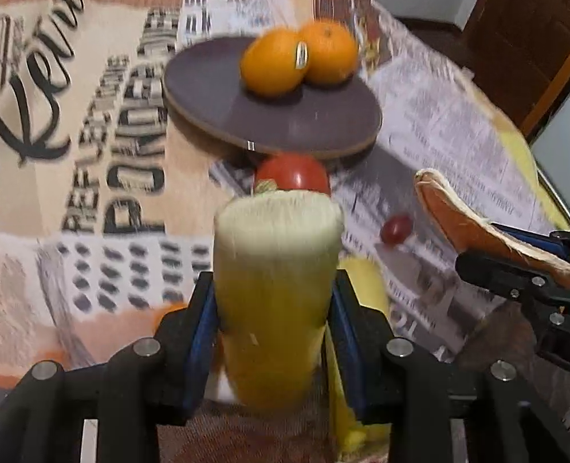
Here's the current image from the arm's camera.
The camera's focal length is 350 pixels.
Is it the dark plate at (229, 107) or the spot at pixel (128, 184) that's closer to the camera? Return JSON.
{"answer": "spot at pixel (128, 184)"}
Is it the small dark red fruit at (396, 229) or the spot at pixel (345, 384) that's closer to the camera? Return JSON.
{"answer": "spot at pixel (345, 384)"}
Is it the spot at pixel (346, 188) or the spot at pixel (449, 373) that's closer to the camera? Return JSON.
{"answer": "spot at pixel (449, 373)"}
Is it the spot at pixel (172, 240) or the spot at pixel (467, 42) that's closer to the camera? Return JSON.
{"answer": "spot at pixel (172, 240)"}
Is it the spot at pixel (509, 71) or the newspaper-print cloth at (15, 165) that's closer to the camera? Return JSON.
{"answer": "newspaper-print cloth at (15, 165)"}
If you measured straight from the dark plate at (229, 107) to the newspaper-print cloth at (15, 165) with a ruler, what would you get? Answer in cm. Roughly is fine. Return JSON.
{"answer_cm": 18}
